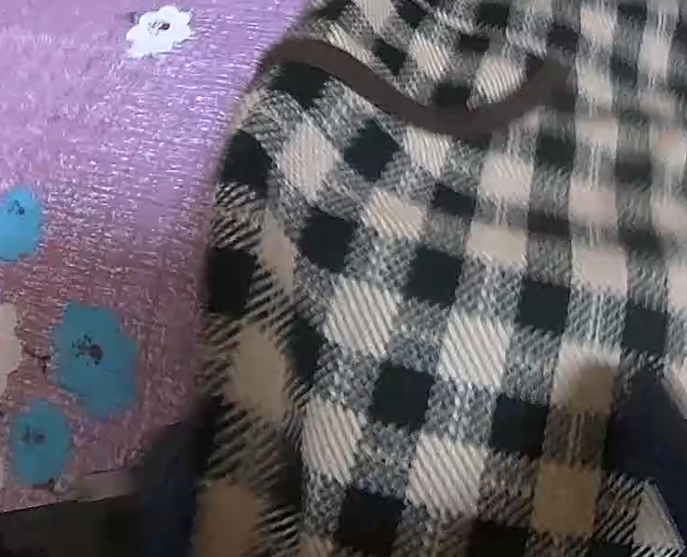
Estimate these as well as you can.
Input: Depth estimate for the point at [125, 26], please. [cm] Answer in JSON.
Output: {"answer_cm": 19.2}
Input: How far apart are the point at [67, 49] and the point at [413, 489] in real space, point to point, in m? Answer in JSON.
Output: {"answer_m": 0.189}
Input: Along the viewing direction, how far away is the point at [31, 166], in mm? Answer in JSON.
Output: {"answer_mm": 162}
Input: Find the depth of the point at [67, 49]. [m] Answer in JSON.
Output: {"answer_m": 0.185}
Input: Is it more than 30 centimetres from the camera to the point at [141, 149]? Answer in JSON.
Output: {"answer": false}
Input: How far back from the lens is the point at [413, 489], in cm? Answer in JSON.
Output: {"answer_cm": 10.3}
